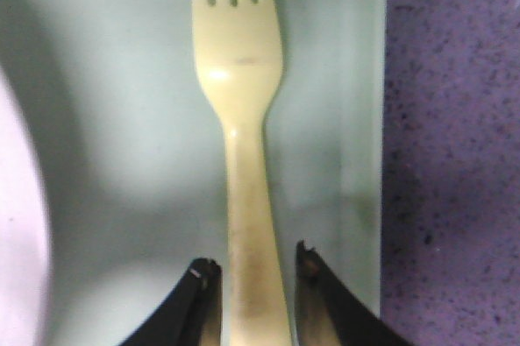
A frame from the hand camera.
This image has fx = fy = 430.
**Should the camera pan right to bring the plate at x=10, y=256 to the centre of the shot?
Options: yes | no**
no

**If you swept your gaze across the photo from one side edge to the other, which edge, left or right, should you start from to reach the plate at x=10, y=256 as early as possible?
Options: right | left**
left

